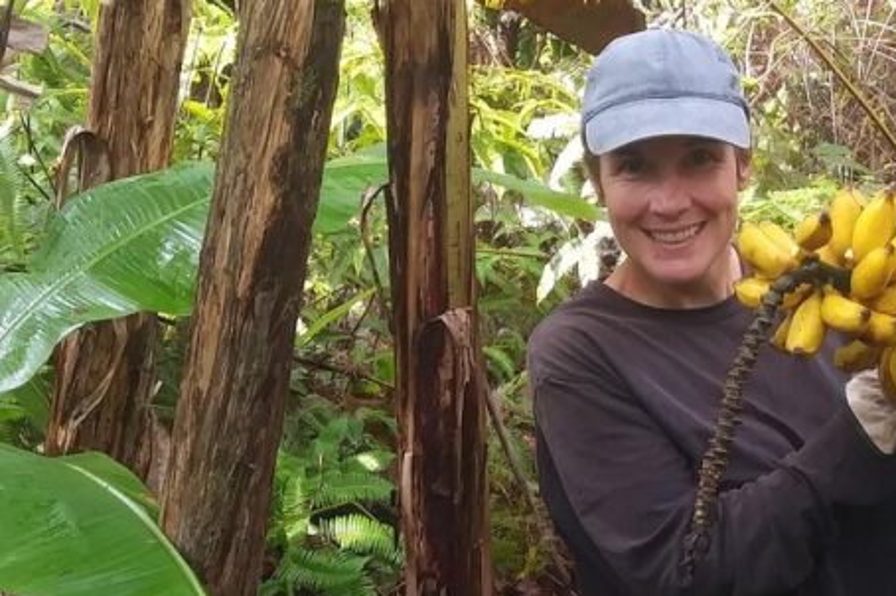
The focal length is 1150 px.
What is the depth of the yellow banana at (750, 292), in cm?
106.9
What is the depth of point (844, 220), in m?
1.09
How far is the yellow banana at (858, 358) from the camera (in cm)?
105.8
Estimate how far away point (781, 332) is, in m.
1.06
